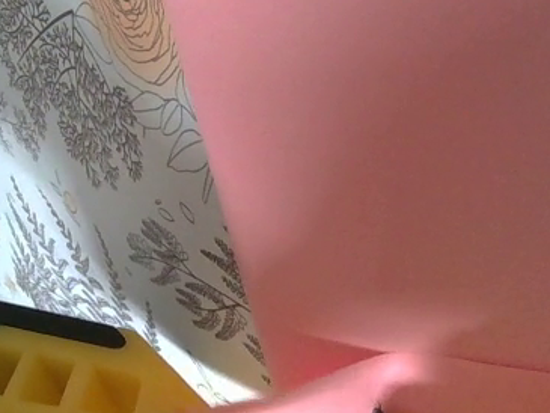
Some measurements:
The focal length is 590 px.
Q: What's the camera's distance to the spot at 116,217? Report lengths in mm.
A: 156 millimetres
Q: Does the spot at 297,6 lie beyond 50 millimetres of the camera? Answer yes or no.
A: Yes
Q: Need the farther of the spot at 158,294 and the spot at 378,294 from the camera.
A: The spot at 158,294
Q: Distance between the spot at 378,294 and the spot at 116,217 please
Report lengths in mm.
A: 95 millimetres
